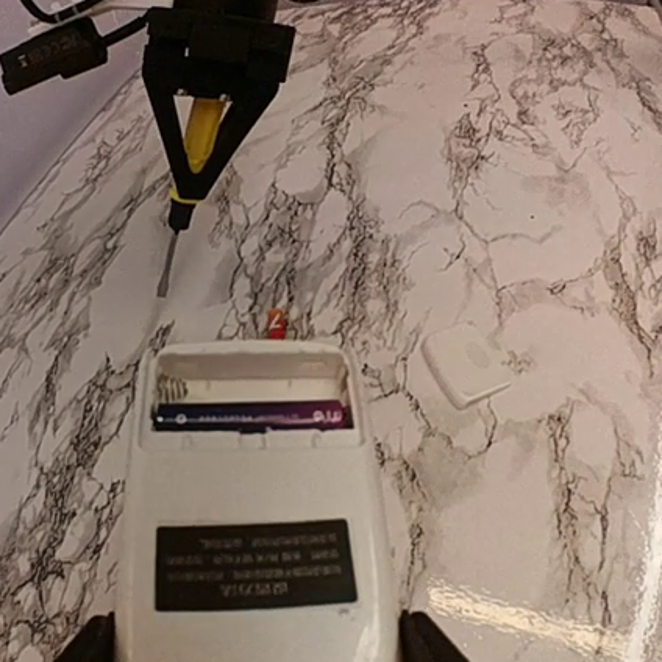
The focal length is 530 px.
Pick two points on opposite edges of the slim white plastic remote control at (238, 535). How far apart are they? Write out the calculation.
Actual size ≈ 5.2 cm
Opposite edges: (122, 535), (387, 535)
Size in pixels = 387 − 122 = 265 px
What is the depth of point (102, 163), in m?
0.56
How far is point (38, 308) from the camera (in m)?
0.46
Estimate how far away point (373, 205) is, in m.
0.37
